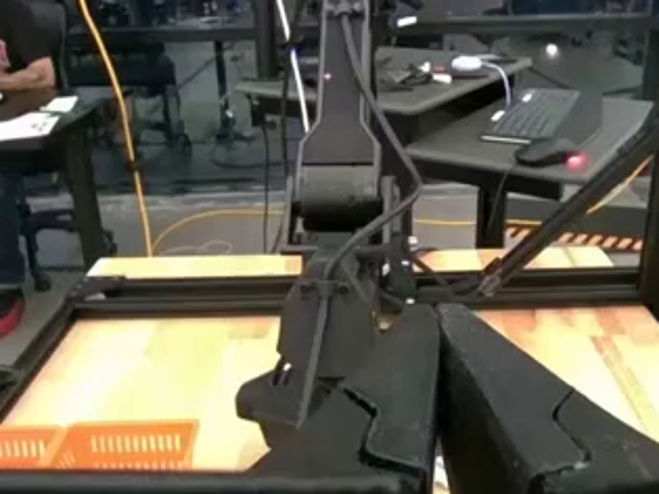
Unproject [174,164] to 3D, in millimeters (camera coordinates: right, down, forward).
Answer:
(-778, -422, 3473)

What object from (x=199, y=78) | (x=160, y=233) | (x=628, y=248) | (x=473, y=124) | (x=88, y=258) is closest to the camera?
(x=628, y=248)

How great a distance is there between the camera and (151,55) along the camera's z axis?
3395mm

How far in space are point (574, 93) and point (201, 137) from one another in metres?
2.426

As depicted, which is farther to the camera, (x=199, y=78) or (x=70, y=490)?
(x=199, y=78)

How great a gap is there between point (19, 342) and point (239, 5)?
1851 mm

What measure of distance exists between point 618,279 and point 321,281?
0.568m

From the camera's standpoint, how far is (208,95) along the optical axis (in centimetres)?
344.8

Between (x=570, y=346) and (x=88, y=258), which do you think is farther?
(x=88, y=258)

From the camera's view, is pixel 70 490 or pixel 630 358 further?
pixel 630 358

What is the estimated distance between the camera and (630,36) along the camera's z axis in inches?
130.75

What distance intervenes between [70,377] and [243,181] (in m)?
2.726

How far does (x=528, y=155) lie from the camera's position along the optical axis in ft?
3.670

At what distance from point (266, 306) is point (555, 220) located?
37.1 centimetres

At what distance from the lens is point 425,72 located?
1.371 meters

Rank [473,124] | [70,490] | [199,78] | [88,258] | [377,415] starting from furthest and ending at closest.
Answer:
[199,78] → [88,258] → [473,124] → [377,415] → [70,490]

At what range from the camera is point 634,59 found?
335.6 centimetres

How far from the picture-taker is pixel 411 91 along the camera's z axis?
1285 millimetres

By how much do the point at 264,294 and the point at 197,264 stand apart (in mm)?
150

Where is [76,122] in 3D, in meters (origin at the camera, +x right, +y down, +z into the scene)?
(-0.787, -0.391, 2.149)

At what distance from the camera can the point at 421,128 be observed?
1.240 metres

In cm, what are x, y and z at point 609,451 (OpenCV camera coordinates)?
(2.5, 1.8, 6.0)

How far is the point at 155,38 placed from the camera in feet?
11.016
